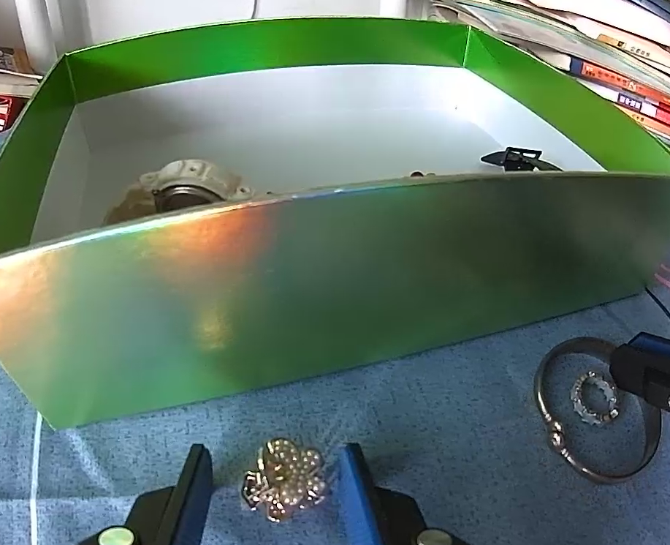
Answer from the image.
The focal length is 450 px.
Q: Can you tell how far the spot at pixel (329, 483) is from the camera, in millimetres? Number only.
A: 118
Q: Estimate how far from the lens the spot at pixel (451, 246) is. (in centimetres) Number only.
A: 12.2
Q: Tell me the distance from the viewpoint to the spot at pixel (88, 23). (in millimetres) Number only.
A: 379
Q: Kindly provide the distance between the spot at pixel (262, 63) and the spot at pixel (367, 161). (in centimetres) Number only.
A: 9.1
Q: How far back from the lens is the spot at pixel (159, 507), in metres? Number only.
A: 0.079
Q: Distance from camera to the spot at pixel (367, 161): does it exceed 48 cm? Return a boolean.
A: False
